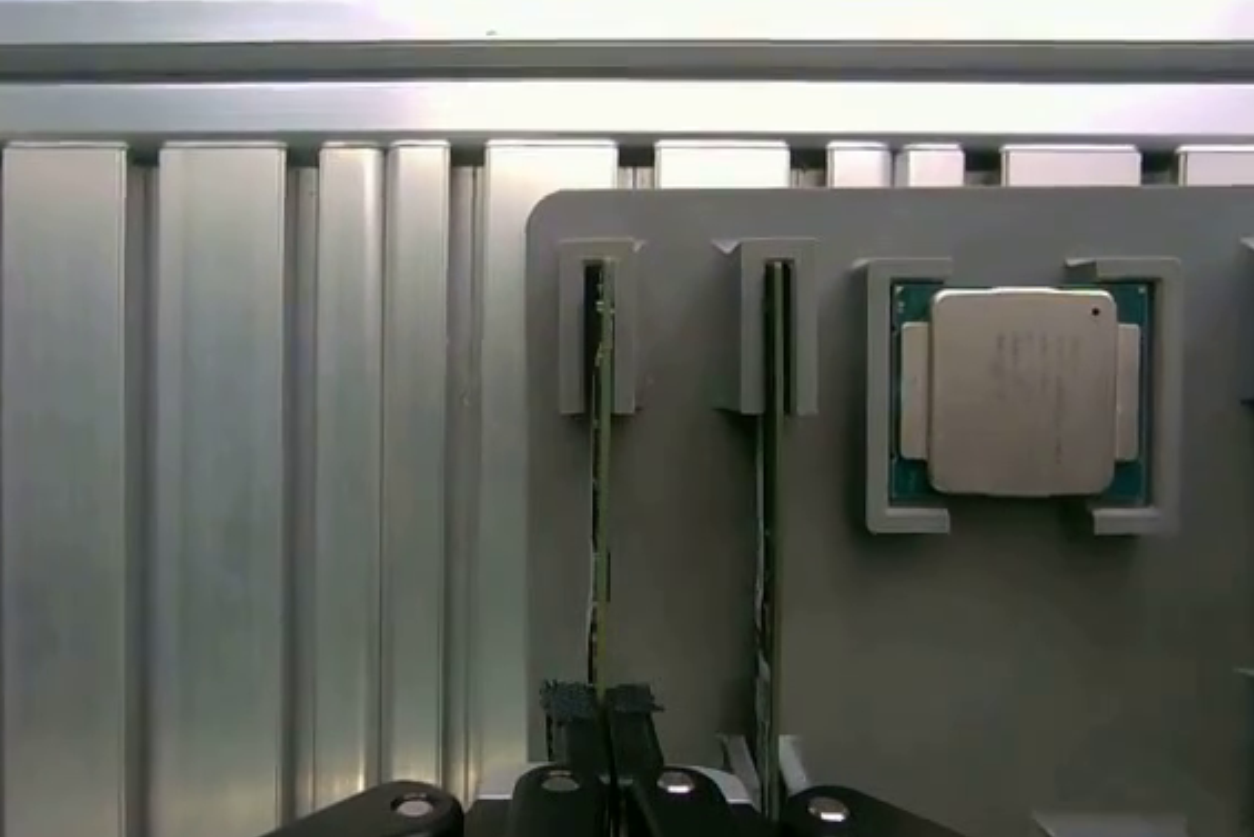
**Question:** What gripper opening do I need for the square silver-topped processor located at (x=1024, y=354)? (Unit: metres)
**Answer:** around 0.038 m

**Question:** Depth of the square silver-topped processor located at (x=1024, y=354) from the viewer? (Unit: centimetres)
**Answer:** around 18.0 cm

